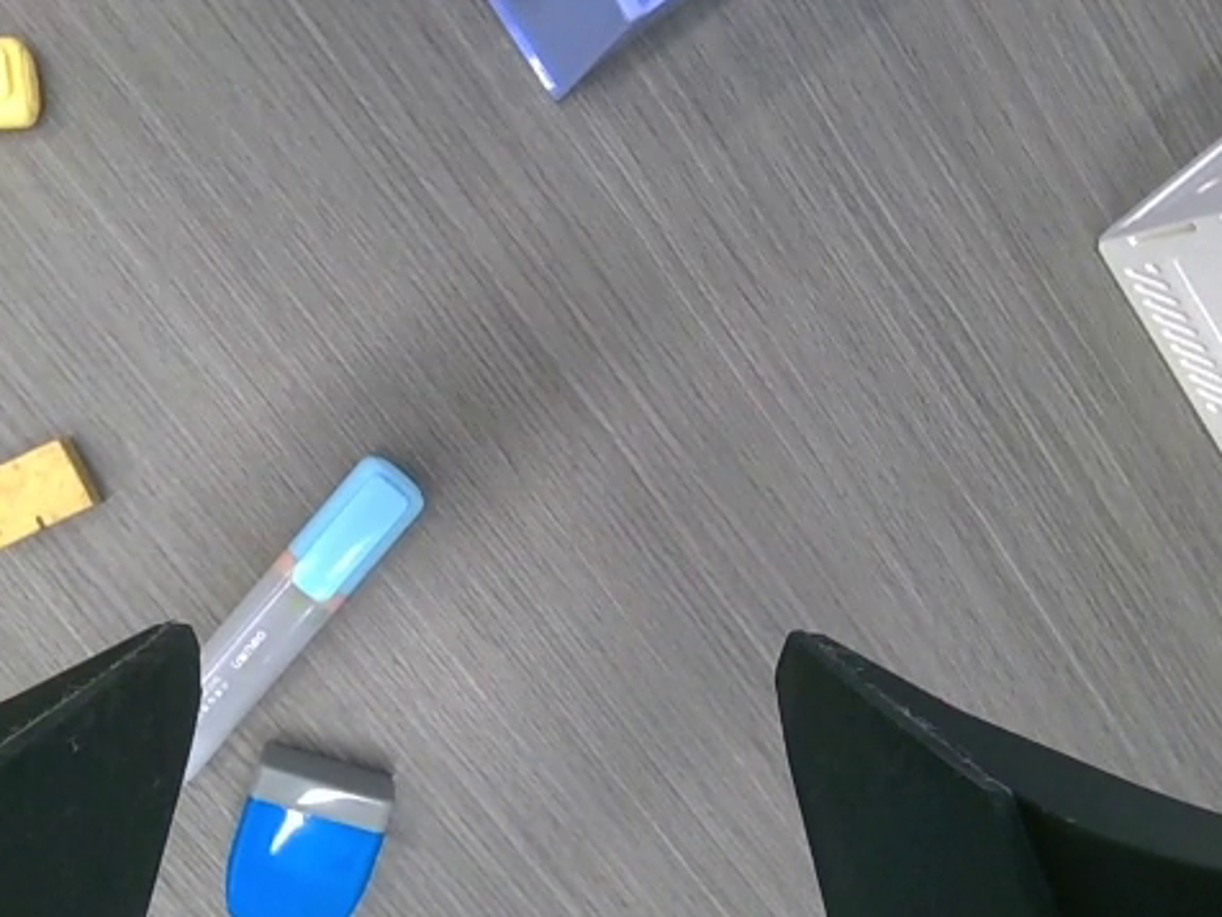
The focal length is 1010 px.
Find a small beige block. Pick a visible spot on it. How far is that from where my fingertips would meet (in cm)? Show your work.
Where the fingertips would meet: at (483, 647), depth: about 14.9 cm
Small beige block: at (39, 489), depth: about 28.6 cm
Forward = object depth - fingertip depth = 28.6 - 14.9 = 13.7 cm
Right of the fingertips: about -12.9 cm
Down from the fingertips: about -2.8 cm
Distance = sqrt(forward^2 + right^2 + down^2) = sqrt(13.7^2 + (-12.9)^2 + (-2.8)^2) = 19.0 cm
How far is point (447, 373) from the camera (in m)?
0.314
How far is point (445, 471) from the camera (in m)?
0.317
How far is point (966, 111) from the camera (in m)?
0.331
